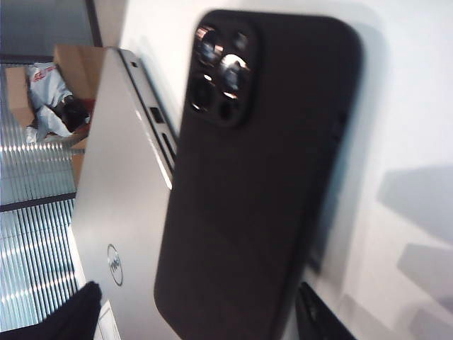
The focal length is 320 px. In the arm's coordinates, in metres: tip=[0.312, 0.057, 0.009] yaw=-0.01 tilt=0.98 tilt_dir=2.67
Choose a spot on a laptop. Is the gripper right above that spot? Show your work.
Laptop: at (124, 184)
Spot straight below the gripper: (296, 259)
Gap right in the image ≈ -0.168 m
Gap up in the image ≈ -0.003 m
Image right, in the arm's axes = (cos(yaw), sin(yaw)) = (cos(-0.01), sin(-0.01)) = (1.000, -0.010)
Image up, in the arm's axes = (-sin(yaw), cos(yaw)) = (0.010, 1.000)
Move = gap right · image right + gap up · image up = -0.168 · (1.000, -0.010) + (-0.003) · (0.010, 1.000) = (-0.168, -0.001) m
Goal = tip + move = (0.312, 0.057) + (-0.168, -0.001) = (0.144, 0.056) m
Length of the move = √((-0.168)² + (-0.001)²) = 0.168 m
Lined up (within 0.02 m)? 0.168 ≥ 0.02, so no
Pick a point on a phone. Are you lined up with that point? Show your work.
Phone: at (272, 77)
Spot straight below the gripper: (296, 259)
Gap right in the image ≈ -0.014 m
Gap up in the image ≈ 0.066 m
Image right, in the arm's axes = (cos(yaw), sin(yaw)) = (cos(-0.01), sin(-0.01)) = (1.000, -0.010)
Image up, in the arm's axes = (-sin(yaw), cos(yaw)) = (0.010, 1.000)
Move = gap right · image right + gap up · image up = -0.014 · (1.000, -0.010) + 0.066 · (0.010, 1.000) = (-0.013, 0.066) m
Goal = tip + move = (0.312, 0.057) + (-0.013, 0.066) = (0.299, 0.123) m
Length of the move = √((-0.013)² + 0.066²) = 0.067 m
Lined up (within 0.02 m)? 0.067 ≥ 0.02, so no
